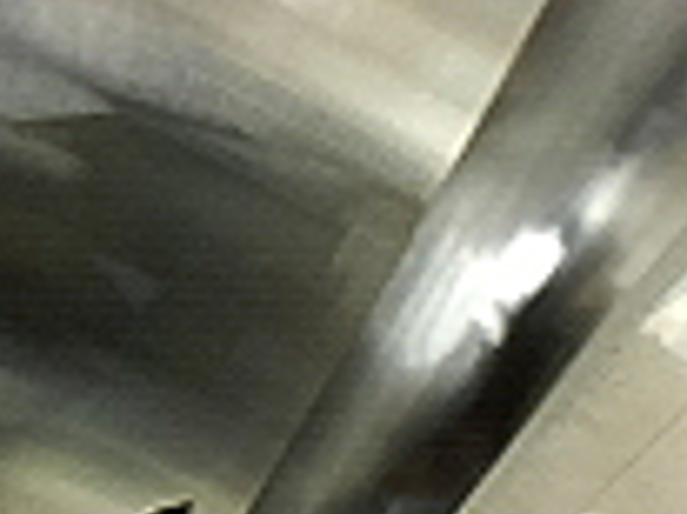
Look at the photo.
Distance, point (283, 350) to point (443, 277) in inches?
Answer:
around 3.5in
Is point (103, 136) nearer to the camera than point (83, 270), or the other way round?
Answer:
point (103, 136)
How far does the camera sit from point (283, 350) in inches?
Answer:
around 8.7in
How long would a straight line from point (103, 136) to point (83, 270) be in inches?
Answer:
around 1.8in
